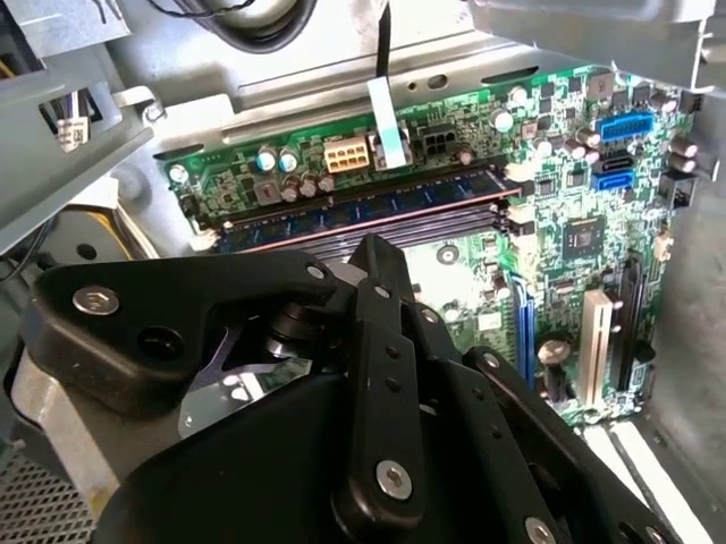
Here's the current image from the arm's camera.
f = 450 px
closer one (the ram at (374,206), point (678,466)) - the ram at (374,206)
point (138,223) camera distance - 0.231 metres
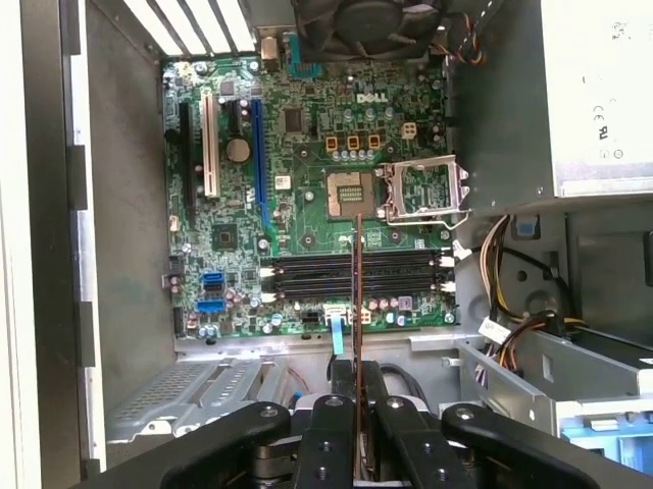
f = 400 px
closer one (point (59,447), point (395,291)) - point (59,447)
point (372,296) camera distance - 0.343 metres
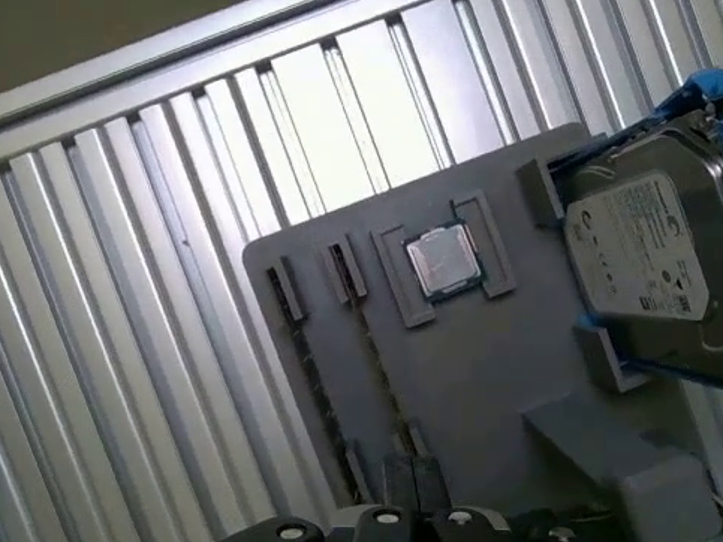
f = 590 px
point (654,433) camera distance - 0.324 metres
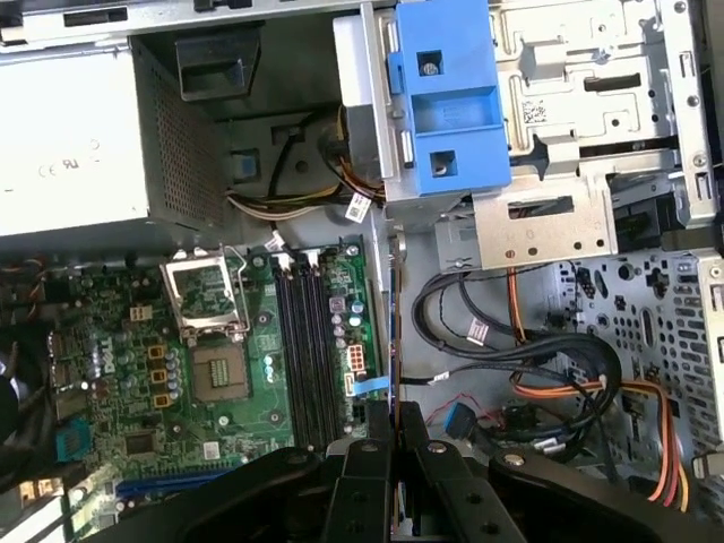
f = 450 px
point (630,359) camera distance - 0.266 metres
